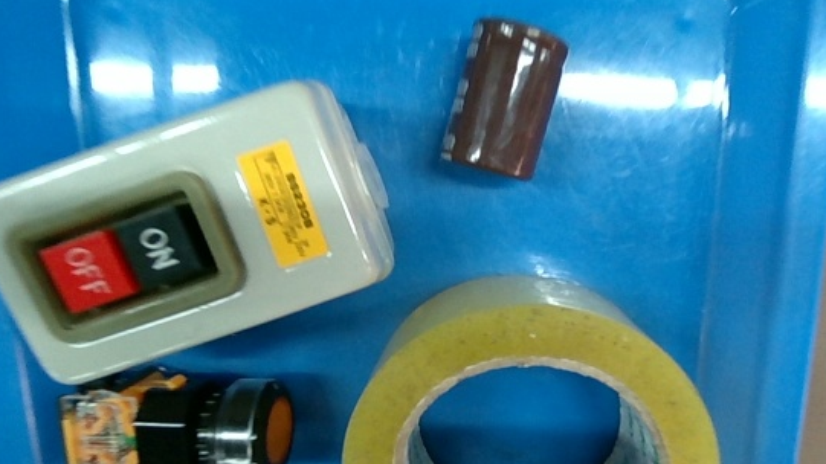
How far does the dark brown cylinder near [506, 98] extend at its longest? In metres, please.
~0.042 m
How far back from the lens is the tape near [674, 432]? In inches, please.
~6.8 in
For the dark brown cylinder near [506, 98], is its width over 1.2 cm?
yes
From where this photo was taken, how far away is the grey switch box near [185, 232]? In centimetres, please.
~14.9 cm
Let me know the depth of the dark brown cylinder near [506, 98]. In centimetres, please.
~17.2 cm
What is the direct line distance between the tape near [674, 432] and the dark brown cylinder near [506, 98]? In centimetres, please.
~10.9 cm
